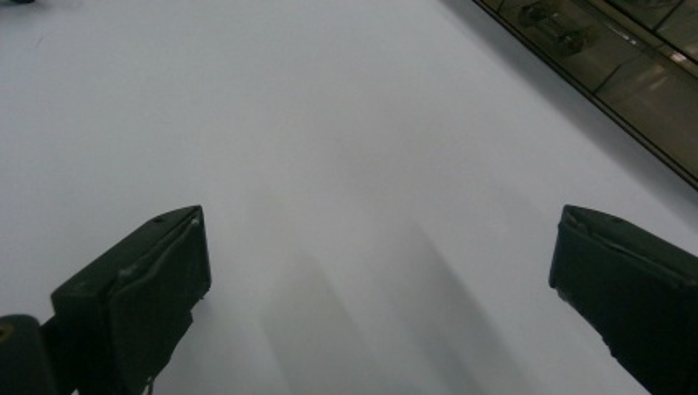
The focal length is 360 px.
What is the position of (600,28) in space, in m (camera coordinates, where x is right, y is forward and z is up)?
(0.116, 0.164, 0.078)

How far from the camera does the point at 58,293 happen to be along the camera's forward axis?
0.179ft

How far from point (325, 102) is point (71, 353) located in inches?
5.27

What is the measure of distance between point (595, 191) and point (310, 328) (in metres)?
0.134

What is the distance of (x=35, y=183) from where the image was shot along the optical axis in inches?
5.26

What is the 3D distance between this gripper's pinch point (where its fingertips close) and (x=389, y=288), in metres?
0.030

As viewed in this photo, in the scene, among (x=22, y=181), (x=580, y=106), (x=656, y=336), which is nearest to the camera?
(x=656, y=336)

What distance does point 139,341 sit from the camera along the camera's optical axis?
6.2 centimetres

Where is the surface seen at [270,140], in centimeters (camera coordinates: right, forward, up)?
(-3.3, 15.2, 2.4)

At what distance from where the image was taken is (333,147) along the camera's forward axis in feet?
0.505

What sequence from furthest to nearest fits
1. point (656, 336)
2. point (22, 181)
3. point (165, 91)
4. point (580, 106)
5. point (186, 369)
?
point (580, 106)
point (165, 91)
point (22, 181)
point (186, 369)
point (656, 336)

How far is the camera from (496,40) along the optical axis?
0.200m

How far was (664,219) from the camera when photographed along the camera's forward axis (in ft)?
0.497

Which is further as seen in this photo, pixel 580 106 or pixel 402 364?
pixel 580 106

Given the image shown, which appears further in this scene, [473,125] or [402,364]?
[473,125]

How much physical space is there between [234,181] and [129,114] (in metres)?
0.059

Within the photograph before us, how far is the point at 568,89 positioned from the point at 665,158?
5.4 centimetres

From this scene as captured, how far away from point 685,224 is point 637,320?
0.124m

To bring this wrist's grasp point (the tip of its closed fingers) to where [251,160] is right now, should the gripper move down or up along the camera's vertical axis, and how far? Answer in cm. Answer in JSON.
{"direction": "up", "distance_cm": 2.2}

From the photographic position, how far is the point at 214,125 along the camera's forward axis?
0.504ft

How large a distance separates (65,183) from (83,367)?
0.351ft

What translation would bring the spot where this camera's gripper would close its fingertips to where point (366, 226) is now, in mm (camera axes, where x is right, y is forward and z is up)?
(-2, 25, -5)

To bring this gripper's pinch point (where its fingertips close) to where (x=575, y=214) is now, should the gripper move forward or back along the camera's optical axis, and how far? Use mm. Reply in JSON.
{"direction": "back", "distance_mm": 30}

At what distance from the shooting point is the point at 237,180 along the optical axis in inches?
5.58

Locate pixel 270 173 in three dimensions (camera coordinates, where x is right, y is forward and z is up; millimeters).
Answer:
(-31, 145, 9)

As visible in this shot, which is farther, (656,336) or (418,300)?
(418,300)

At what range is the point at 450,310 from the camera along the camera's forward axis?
12.4 cm
